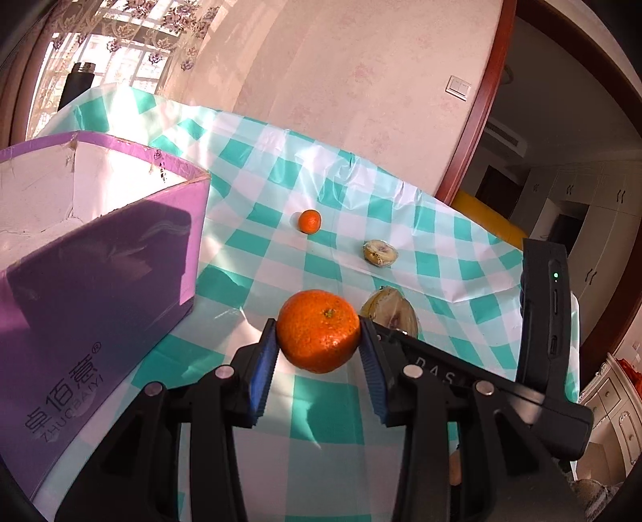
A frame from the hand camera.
closer to viewer pixel x=246, y=439 vs pixel x=230, y=76:
Pixel x=246, y=439.
closer to viewer pixel x=396, y=68 vs pixel x=346, y=268:
Pixel x=346, y=268.
closer to viewer pixel x=268, y=423 vs pixel x=158, y=179:
Pixel x=268, y=423.
camera range to pixel x=247, y=291:
251 mm.
spatial distance pixel x=246, y=439 to pixel x=268, y=423:
20 mm.
